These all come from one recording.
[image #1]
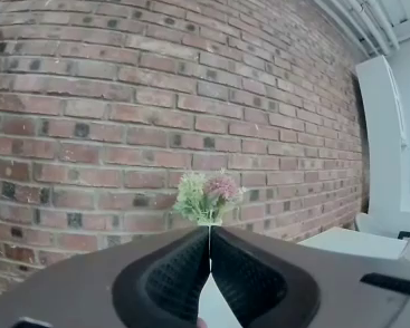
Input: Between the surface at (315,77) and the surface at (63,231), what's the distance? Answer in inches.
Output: 51.8
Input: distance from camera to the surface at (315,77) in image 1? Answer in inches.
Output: 31.8
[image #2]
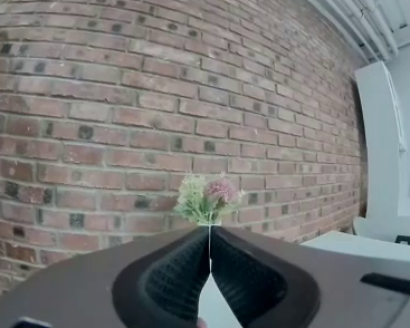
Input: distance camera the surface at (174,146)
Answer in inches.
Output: 19.9
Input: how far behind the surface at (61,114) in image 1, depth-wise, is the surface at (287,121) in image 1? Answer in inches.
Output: 12.7
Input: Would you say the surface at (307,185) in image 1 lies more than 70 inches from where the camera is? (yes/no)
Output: No.
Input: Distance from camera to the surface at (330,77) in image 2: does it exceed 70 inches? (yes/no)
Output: No.
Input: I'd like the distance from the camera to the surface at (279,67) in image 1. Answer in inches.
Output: 26.8
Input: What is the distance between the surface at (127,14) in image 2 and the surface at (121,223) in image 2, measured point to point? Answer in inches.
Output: 27.1
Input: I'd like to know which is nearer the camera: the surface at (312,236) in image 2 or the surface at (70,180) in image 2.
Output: surface at (70,180) in image 2
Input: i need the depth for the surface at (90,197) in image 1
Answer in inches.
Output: 15.8
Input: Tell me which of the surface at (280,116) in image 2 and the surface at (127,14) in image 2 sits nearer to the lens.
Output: surface at (127,14) in image 2
